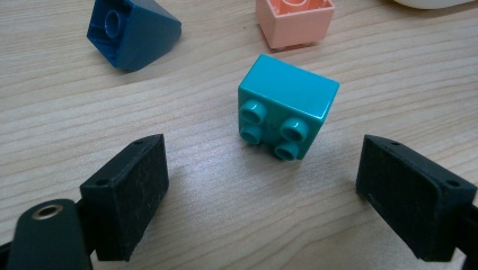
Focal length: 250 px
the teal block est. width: 31 mm
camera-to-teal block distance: 86 mm
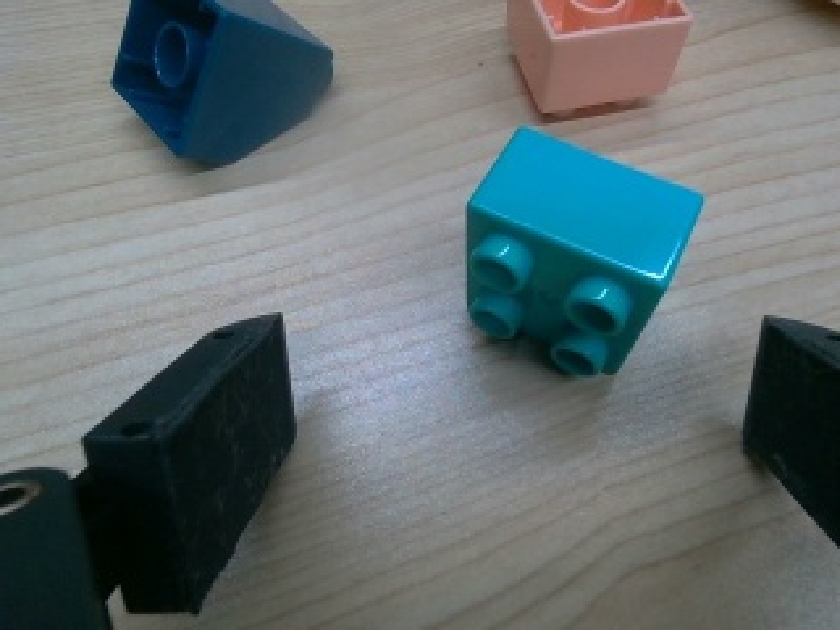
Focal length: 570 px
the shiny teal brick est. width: 31 mm
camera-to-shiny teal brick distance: 85 mm
